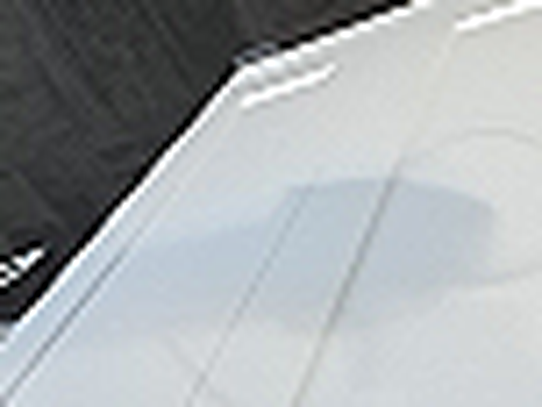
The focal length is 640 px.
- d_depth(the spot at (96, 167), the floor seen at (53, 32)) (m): 0.24
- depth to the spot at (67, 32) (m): 1.42
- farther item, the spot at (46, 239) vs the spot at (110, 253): spot at (46, 239)
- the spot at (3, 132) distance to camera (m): 1.72
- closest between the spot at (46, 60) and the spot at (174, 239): spot at (174, 239)
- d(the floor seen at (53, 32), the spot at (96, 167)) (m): 0.37
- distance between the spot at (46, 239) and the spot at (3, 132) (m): 0.39
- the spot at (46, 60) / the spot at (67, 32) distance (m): 0.12
